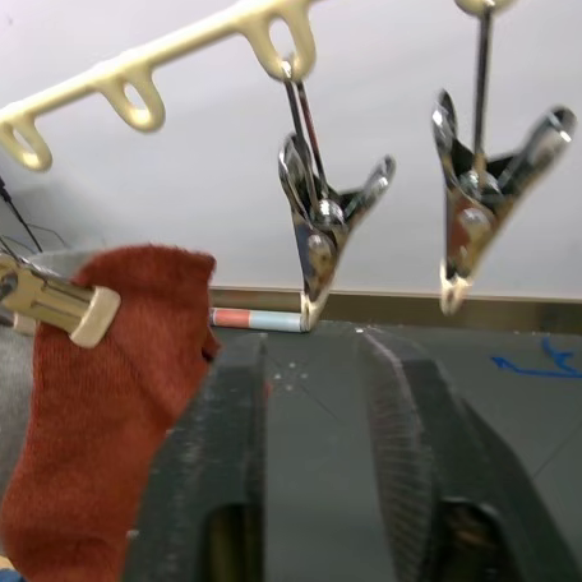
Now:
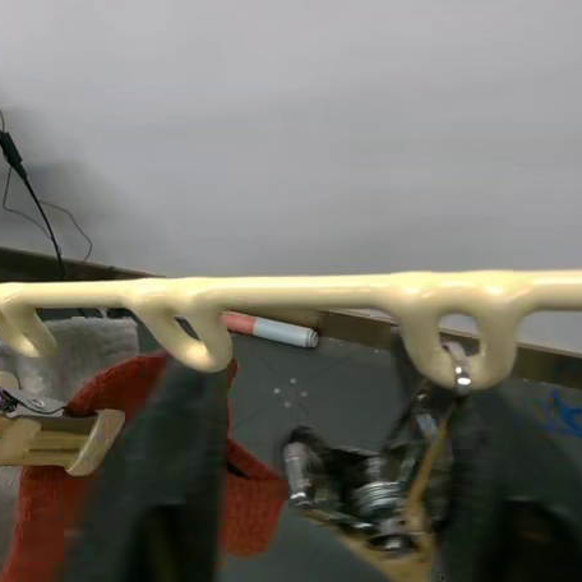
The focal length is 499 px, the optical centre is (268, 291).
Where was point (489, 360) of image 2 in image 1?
moved
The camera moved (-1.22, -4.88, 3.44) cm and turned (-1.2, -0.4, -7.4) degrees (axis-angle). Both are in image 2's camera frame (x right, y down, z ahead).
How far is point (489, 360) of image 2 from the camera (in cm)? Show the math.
Same point in image 1: it moved, so can't triangulate
Depth ~ 6.7 cm
